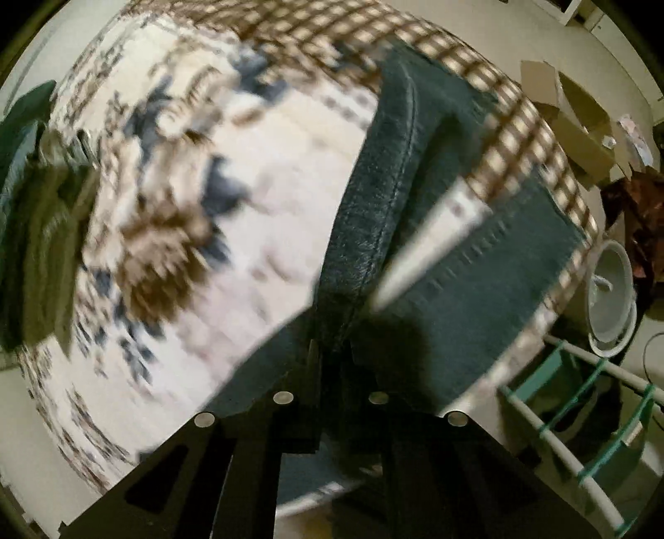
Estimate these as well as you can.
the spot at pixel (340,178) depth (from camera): 7.9 inches.
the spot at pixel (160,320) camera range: 9.5 inches.
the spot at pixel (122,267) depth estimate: 9.3 inches.
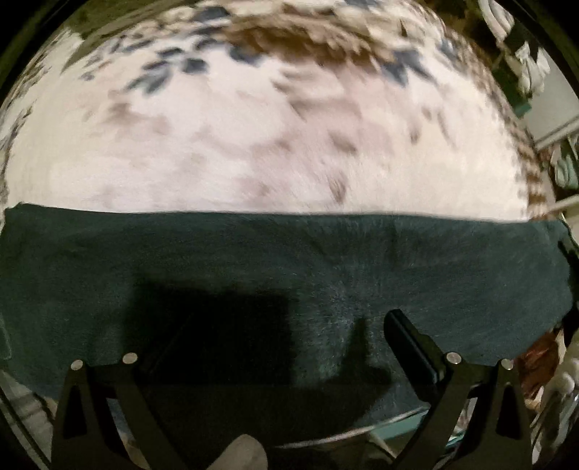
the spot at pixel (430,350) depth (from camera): 2.8 inches.
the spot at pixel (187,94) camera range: 3.2 inches.
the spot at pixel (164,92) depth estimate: 3.1 inches.
